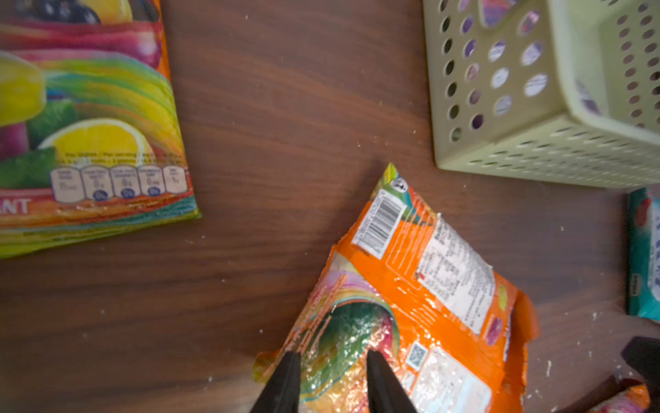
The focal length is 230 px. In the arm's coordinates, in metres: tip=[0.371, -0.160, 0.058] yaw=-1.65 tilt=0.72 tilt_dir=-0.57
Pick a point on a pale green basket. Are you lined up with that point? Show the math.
Pale green basket: at (500, 153)
Spot straight below the gripper: (315, 337)
Gap right in the picture: about 0.113 m
Gap up in the picture: about 0.095 m
Picture right, in the arm's axes = (cos(yaw), sin(yaw)) = (cos(-1.65), sin(-1.65)) = (-0.079, -0.997)
Picture up, in the arm's axes = (-sin(yaw), cos(yaw)) = (0.997, -0.079)
Move = gap right * picture right + gap up * picture up = 0.113 * (-0.079, -0.997) + 0.095 * (0.997, -0.079) = (0.086, -0.120) m
Target = tip + move = (0.371, -0.160) + (0.086, -0.120) = (0.457, -0.280) m
Length of the move = sqrt(0.086^2 + (-0.120)^2) = 0.148 m
Lined up (within 0.02 m)? 0.148 >= 0.02, so no
